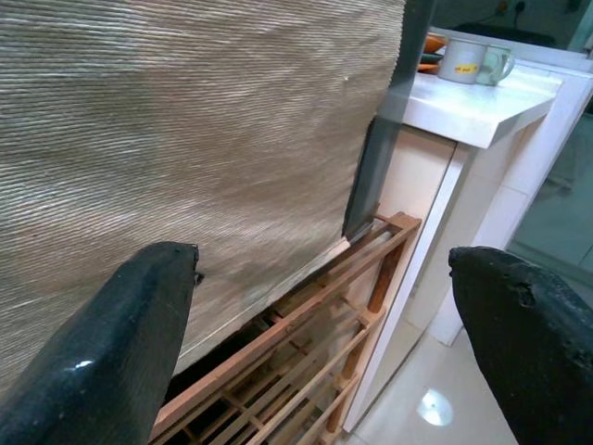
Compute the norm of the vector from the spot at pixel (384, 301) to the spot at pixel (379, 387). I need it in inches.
Roughly 13.5 inches.
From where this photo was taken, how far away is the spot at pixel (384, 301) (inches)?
I'd estimate 25.1 inches.
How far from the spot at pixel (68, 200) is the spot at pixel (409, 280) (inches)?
Roughly 21.6 inches.
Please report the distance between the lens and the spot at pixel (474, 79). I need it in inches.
Somewhere near 30.9 inches.
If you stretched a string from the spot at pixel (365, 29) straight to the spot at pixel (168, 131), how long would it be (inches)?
roughly 6.4 inches
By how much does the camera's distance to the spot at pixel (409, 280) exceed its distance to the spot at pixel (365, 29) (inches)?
The gap is 14.0 inches.
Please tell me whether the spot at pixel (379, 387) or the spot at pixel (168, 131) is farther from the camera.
The spot at pixel (379, 387) is the farther one.
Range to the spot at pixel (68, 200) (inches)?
Estimated at 5.8 inches.
